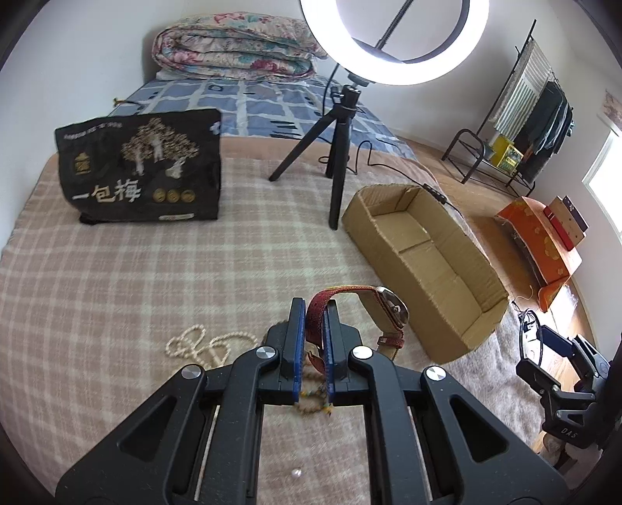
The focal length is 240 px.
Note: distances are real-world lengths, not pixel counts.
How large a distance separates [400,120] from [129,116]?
1.945m

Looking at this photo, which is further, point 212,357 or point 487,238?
point 487,238

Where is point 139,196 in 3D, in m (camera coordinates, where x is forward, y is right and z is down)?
(0.238, -0.213, -0.061)

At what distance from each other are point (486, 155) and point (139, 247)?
7.355 ft

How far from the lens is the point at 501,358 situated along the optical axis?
10.85 inches

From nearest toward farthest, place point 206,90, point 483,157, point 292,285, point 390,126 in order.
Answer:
point 292,285 → point 206,90 → point 483,157 → point 390,126

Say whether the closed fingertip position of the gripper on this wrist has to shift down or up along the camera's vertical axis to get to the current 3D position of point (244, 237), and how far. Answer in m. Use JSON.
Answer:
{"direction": "up", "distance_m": 0.044}

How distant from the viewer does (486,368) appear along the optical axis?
0.257 metres

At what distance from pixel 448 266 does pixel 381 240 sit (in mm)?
181

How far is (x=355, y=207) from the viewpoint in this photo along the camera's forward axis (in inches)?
12.50

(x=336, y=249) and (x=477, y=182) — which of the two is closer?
(x=336, y=249)

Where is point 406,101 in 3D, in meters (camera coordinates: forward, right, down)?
(1.510, 0.731, -1.115)

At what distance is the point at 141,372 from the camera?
6.36 inches

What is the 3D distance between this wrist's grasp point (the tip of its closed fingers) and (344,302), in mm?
155

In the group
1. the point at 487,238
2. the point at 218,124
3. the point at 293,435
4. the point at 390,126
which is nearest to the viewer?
the point at 293,435

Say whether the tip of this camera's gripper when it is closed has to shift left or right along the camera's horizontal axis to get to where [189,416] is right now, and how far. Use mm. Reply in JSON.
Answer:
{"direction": "left", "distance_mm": 33}

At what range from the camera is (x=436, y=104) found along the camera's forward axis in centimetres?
153.9

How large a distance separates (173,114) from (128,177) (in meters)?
0.101

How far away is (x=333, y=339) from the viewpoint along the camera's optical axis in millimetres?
87

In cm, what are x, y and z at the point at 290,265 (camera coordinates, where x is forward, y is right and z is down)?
(28.9, -2.5, 2.5)

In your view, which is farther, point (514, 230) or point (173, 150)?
point (514, 230)

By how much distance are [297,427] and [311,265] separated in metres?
0.191

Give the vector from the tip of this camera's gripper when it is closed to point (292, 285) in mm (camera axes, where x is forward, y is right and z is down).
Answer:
(143, -22, 11)

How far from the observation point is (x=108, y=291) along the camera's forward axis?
194 millimetres

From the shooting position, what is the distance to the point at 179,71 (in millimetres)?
674

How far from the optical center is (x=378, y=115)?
1.595 meters

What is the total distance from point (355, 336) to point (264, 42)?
1065 mm
